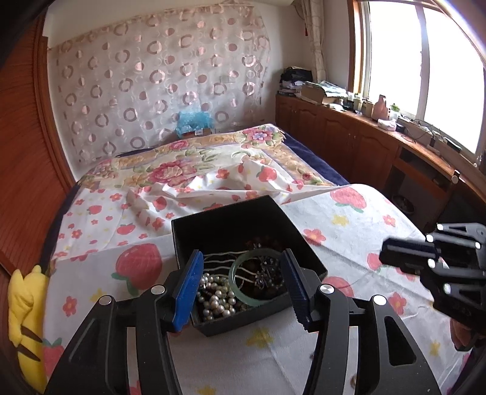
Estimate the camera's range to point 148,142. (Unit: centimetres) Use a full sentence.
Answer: From where the picture was taken, point 148,142 is about 170.3cm away.
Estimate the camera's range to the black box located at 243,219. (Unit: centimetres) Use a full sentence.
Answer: From where the picture was taken, the black box located at 243,219 is about 23.7cm away.
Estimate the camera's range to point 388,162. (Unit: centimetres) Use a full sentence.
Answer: From where the picture was taken, point 388,162 is about 95.9cm away.
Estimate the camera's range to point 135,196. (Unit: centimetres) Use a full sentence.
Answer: From where the picture was taken, point 135,196 is about 74.7cm away.
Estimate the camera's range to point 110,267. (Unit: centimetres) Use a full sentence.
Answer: From where the picture was taken, point 110,267 is about 21.3cm away.
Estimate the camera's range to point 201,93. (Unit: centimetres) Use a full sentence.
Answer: From where the picture was taken, point 201,93 is about 163.7cm away.
